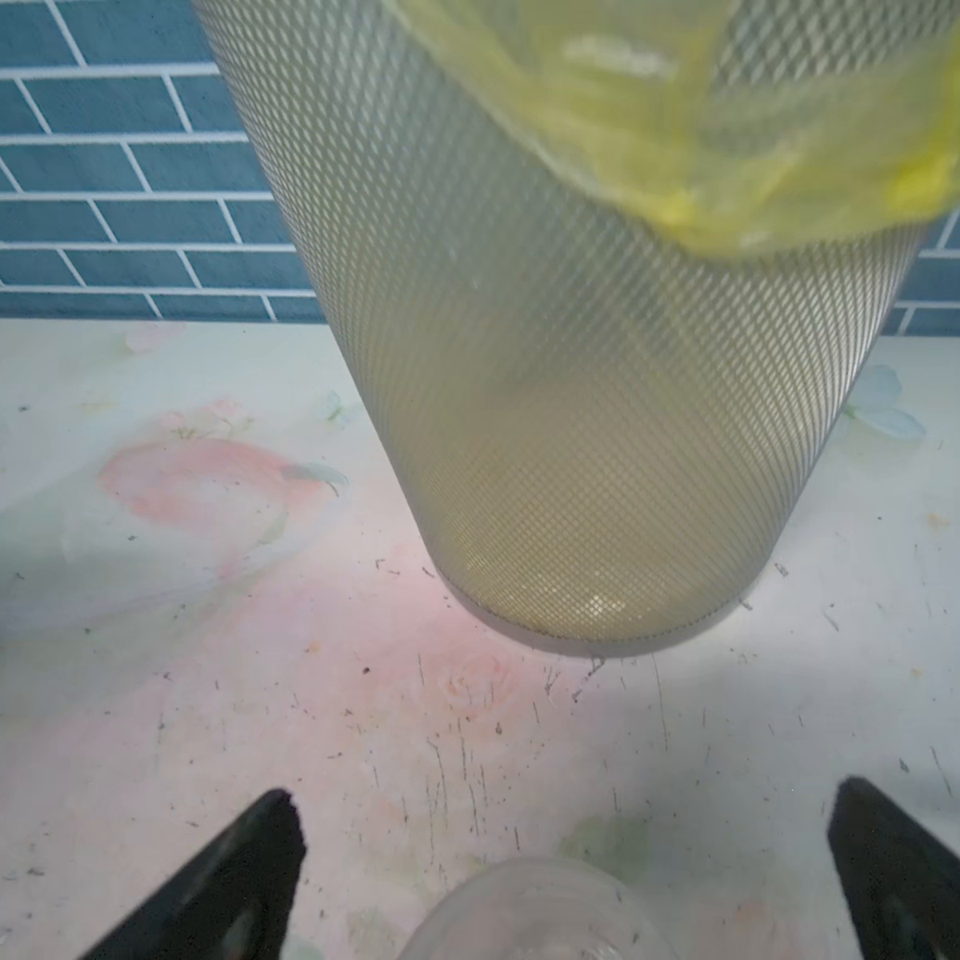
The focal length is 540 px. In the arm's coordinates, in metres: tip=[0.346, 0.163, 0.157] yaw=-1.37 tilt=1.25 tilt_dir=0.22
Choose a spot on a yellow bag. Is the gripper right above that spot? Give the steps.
Yellow bag: pixel (774, 126)
Going straight down, the gripper lands at: (575, 947)
Offset right in the picture ≈ 0.043 m
Offset up in the picture ≈ 0.083 m
Picture right, in the arm's axes = (cos(yaw), sin(yaw)) = (cos(-1.37), sin(-1.37)) = (0.199, -0.980)
Picture up, in the arm's axes = (-sin(yaw), cos(yaw)) = (0.980, 0.199)
Move = offset right * picture right + offset up * picture up = 0.043 * (0.199, -0.980) + 0.083 * (0.980, 0.199) = (0.090, -0.026) m
New position = tip + move = (0.346, 0.163) + (0.090, -0.026) = (0.436, 0.137) m
Distance to move = sqrt(0.090^2 + (-0.026)^2) = 0.094 m
Lined up (within 0.02 m)? 0.094 >= 0.02, so no
